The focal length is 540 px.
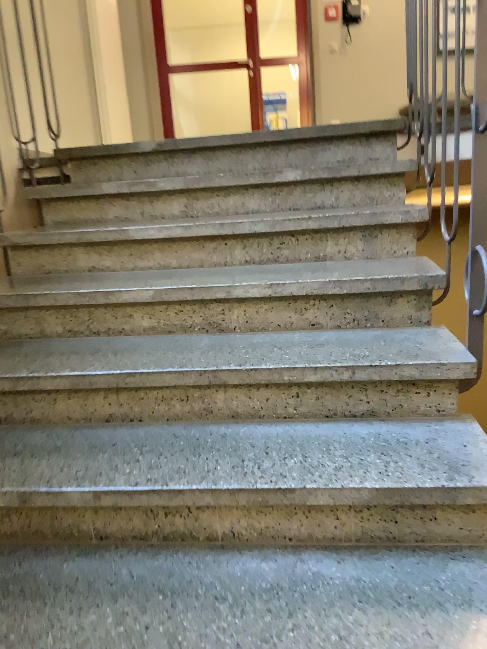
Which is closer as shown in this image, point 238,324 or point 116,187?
point 238,324

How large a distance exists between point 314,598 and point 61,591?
528mm

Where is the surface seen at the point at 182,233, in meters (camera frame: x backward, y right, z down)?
(-2.04, -0.22, -0.32)

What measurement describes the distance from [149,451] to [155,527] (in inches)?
7.1

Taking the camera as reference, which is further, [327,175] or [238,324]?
[327,175]

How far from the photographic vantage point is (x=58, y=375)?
1.50 metres

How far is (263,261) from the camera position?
1.94m

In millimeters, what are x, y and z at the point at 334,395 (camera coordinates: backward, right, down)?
(-1438, 246, 208)

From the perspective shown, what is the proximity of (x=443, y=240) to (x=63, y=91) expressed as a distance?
11.7ft

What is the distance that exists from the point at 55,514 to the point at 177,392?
1.39 feet

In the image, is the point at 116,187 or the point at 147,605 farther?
the point at 116,187

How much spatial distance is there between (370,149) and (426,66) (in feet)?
1.44

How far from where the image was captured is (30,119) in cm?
310

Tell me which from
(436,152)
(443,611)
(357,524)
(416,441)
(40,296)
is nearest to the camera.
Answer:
(443,611)

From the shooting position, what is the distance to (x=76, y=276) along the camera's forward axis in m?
1.97

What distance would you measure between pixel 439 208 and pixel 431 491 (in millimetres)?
877

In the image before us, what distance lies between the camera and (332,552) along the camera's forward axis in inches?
47.0

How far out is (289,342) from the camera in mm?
1519

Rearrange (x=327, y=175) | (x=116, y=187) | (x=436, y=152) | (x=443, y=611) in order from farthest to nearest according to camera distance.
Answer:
(x=116, y=187) → (x=327, y=175) → (x=436, y=152) → (x=443, y=611)

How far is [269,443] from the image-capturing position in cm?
134

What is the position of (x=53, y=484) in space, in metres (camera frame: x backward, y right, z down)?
(-1.25, -0.44, 0.39)

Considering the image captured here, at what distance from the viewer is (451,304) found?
5.52 ft

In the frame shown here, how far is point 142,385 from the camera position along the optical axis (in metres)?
1.48
